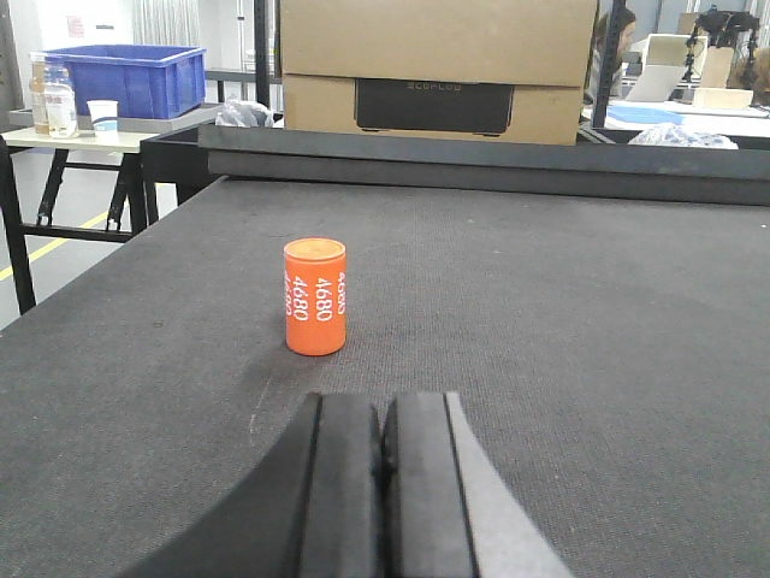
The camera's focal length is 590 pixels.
the orange can/the cardboard box seen at (442,69) closer to camera: the orange can
true length of the orange can: 3.4 inches
the orange can width across: 1.7 inches
the blue crate seen at (153,81) range from camera: 59.3 inches
